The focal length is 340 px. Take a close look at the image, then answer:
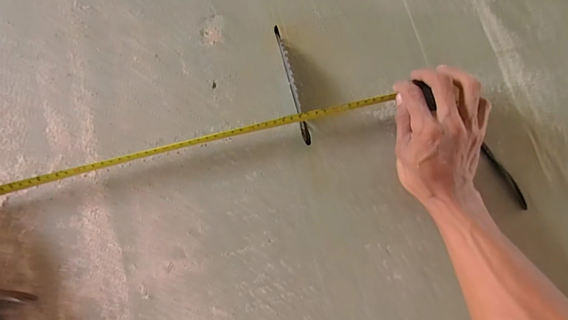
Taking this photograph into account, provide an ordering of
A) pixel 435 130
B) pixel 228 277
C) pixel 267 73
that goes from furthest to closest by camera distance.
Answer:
pixel 267 73 → pixel 228 277 → pixel 435 130

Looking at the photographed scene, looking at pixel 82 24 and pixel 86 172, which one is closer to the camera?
pixel 86 172

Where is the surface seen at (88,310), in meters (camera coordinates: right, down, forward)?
(-0.207, 0.160, 0.364)

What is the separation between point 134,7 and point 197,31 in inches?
3.57

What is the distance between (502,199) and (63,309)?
1.644 feet

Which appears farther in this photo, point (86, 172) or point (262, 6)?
point (262, 6)

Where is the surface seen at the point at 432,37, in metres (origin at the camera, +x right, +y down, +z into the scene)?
(0.193, -0.160, 0.447)

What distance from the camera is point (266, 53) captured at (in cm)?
43.2

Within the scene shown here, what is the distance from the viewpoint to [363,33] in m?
0.439

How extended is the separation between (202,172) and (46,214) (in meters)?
0.178

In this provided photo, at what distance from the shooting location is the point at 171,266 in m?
0.375

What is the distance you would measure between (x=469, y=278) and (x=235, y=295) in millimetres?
232

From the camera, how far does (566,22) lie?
1.471ft

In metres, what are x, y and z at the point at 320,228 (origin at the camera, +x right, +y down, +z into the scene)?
(0.041, 0.078, 0.389)

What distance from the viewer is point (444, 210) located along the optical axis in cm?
34.9

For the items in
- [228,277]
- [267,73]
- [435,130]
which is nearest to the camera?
[435,130]

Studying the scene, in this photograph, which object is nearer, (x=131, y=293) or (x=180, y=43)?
(x=131, y=293)

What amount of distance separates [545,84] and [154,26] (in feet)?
1.641

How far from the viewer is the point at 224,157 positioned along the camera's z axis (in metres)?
0.403

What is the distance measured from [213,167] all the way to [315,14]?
23.9 cm

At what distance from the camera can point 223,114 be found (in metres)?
0.416

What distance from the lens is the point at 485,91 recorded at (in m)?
0.428

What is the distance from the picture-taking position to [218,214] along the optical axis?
0.388 meters
